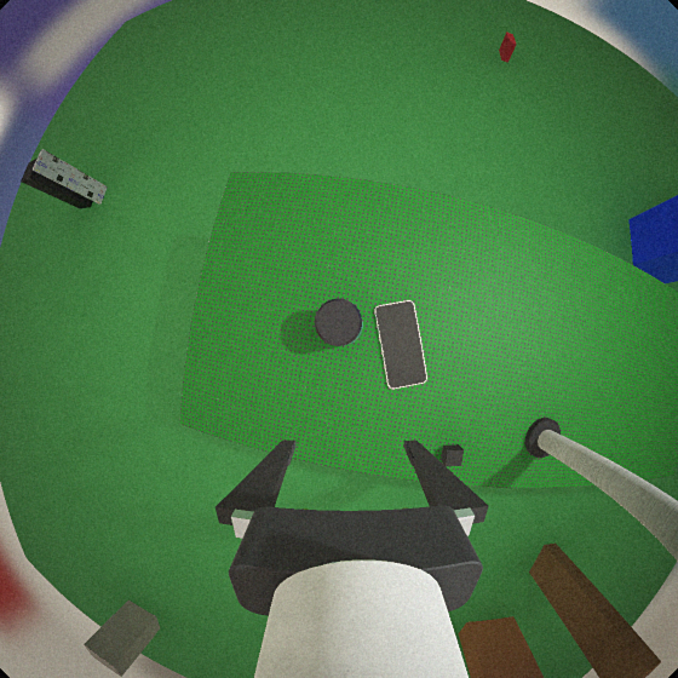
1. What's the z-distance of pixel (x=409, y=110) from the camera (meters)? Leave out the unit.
1.36
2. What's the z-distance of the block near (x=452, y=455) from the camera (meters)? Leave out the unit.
0.50
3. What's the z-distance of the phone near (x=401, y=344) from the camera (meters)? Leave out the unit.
0.54
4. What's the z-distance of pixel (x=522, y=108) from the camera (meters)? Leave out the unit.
1.29
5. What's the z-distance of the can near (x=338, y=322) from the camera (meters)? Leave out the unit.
0.45
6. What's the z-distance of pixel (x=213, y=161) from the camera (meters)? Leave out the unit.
1.46
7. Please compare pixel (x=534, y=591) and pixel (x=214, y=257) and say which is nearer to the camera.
pixel (x=214, y=257)
